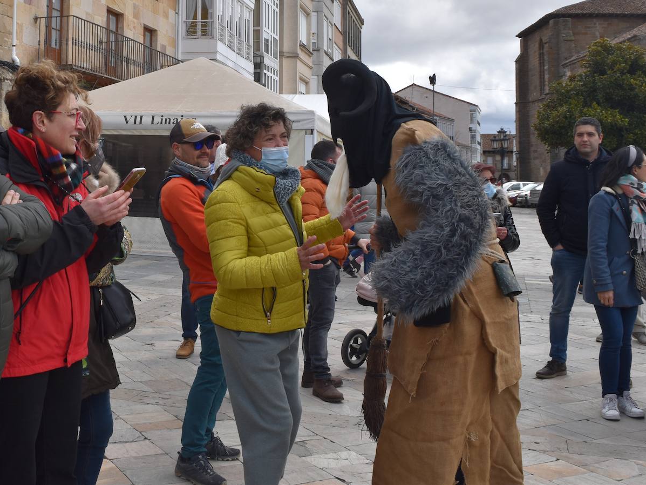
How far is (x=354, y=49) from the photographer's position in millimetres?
62548

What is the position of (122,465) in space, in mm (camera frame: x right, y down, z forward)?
(-1106, 1230, 4047)

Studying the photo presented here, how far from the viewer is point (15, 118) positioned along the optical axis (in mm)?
2762

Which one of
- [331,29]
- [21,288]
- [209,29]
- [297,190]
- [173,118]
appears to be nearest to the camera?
[21,288]

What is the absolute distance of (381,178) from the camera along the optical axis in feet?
9.03

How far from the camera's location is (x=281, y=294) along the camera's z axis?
3.16 m

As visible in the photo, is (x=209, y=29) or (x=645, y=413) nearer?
(x=645, y=413)

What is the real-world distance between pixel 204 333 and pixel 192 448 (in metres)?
0.61

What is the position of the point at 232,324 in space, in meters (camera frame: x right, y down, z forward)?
(-0.38, 0.35, 3.12)

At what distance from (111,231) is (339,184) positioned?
93cm

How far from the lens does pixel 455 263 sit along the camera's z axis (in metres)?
2.47

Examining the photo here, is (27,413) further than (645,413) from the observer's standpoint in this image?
No

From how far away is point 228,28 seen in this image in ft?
99.1

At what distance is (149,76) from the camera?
1388 centimetres

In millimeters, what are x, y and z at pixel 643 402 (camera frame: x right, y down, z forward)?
(2554, 1271, 5750)

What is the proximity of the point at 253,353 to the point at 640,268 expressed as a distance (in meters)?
3.38

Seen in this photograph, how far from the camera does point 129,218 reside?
590 inches

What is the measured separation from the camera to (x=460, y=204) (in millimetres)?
2468

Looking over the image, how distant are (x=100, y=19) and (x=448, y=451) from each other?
922 inches

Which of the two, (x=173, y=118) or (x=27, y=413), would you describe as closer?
(x=27, y=413)

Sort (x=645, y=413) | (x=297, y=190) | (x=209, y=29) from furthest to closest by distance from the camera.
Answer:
(x=209, y=29) > (x=645, y=413) > (x=297, y=190)

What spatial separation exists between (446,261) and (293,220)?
1.04m

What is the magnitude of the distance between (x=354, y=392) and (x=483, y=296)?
332 centimetres
